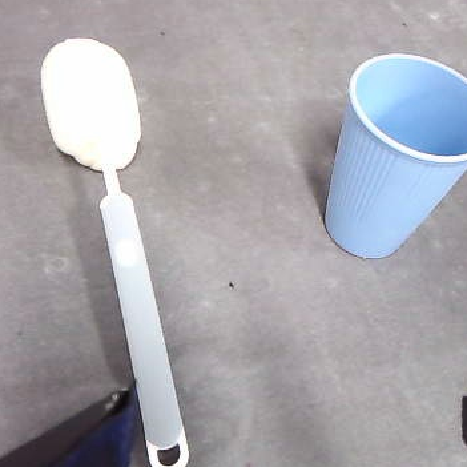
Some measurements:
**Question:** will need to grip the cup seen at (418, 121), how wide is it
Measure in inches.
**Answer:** roughly 2.8 in

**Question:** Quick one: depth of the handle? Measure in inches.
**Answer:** roughly 12.6 in

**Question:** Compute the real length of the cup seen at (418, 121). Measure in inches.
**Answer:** roughly 4.5 in

